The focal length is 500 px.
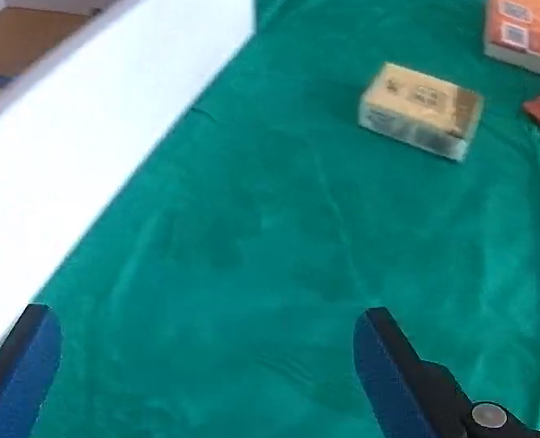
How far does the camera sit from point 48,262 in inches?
9.01

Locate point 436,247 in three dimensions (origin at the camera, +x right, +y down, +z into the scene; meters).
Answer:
(0.085, 0.015, 0.245)

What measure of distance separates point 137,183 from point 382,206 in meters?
0.135

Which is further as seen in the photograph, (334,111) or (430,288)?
(334,111)

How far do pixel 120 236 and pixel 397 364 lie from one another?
18.5cm

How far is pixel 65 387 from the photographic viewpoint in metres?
0.187

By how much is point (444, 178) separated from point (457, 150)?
0.071 feet

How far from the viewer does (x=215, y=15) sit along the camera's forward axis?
324 mm

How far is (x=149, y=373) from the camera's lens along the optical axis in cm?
19.5

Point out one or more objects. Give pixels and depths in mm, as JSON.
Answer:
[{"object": "green-clothed desk", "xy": [291, 213], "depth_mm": 259}]

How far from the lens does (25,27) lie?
445 mm

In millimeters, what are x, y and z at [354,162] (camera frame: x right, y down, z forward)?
(49, -32, 287)

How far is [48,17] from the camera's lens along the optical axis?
46.0 cm

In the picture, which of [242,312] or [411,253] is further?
[411,253]

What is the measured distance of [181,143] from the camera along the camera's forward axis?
29.4 centimetres

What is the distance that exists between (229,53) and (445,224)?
0.675 feet

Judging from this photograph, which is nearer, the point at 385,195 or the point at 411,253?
the point at 411,253

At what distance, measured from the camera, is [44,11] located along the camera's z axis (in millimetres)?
470
